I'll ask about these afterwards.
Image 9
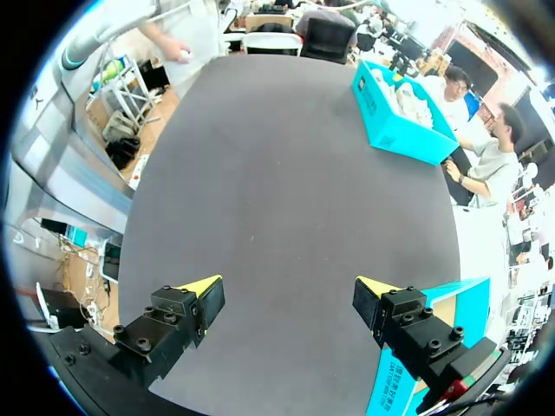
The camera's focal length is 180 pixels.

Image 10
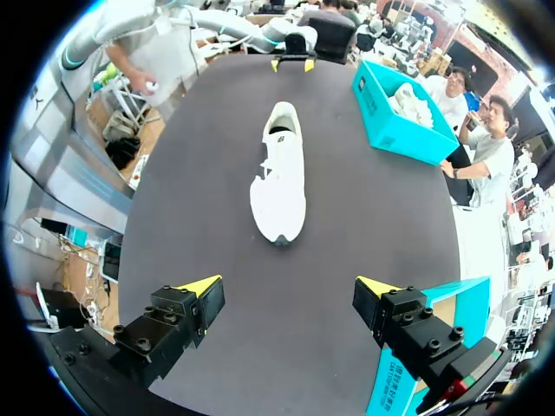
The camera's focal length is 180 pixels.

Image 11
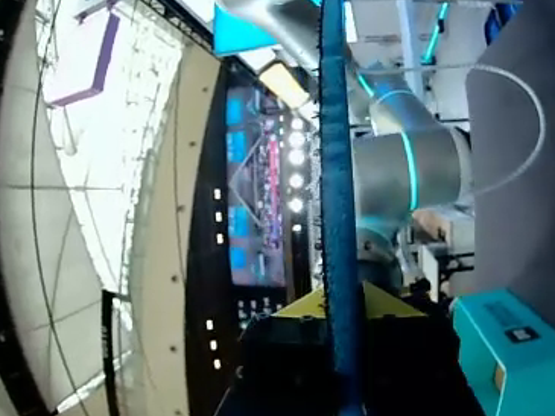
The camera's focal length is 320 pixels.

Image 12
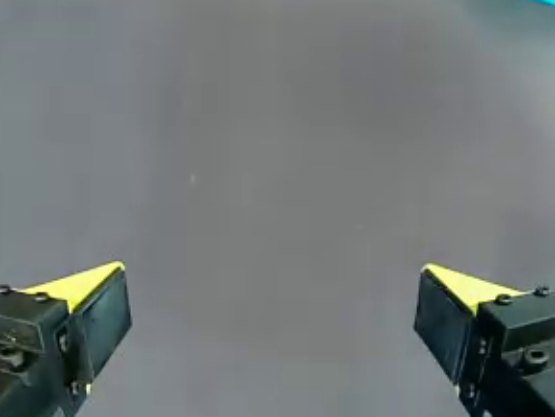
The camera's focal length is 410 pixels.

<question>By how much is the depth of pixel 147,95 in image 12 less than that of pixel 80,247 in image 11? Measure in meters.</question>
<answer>4.264</answer>
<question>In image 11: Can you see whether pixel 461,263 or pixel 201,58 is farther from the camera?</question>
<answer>pixel 201,58</answer>
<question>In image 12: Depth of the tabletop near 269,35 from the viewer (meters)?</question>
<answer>0.386</answer>
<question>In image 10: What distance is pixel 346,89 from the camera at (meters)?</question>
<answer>0.576</answer>
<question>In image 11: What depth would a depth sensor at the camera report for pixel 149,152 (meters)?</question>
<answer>5.397</answer>
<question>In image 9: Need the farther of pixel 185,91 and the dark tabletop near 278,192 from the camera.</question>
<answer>pixel 185,91</answer>
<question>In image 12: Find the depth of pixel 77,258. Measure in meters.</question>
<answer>0.338</answer>
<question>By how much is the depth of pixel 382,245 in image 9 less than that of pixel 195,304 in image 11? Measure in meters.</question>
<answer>5.663</answer>
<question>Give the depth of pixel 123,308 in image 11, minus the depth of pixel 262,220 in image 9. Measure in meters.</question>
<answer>4.830</answer>
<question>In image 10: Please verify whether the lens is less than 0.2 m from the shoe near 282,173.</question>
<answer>No.</answer>
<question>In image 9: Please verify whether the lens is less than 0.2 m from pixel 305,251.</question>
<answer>No.</answer>
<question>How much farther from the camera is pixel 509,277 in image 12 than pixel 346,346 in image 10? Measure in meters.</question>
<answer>0.080</answer>
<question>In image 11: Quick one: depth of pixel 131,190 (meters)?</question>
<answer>5.230</answer>
